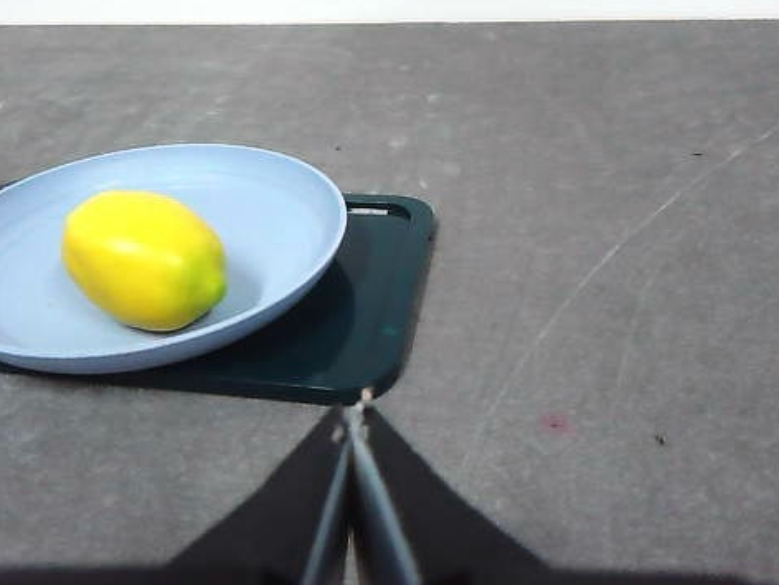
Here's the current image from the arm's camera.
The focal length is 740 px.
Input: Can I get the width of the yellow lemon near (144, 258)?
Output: 73 millimeters
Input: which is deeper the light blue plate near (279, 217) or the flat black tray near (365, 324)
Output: the light blue plate
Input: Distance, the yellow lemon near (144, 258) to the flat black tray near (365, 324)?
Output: 100 millimeters
